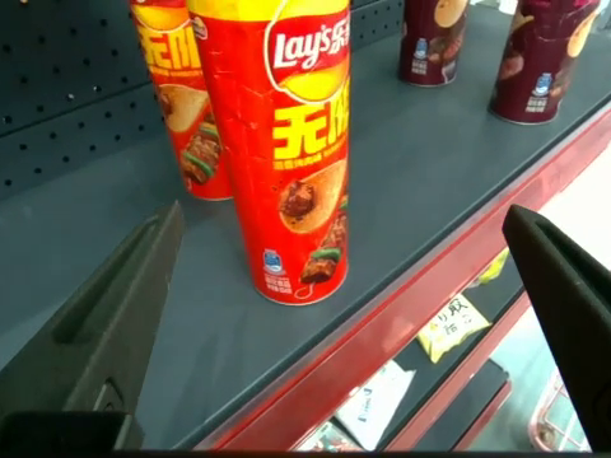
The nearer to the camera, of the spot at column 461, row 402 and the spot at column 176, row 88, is the spot at column 176, row 88.
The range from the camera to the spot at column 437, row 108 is 45 centimeters.
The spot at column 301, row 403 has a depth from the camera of 24 centimeters.
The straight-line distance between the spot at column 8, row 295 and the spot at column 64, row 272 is 4 centimeters.
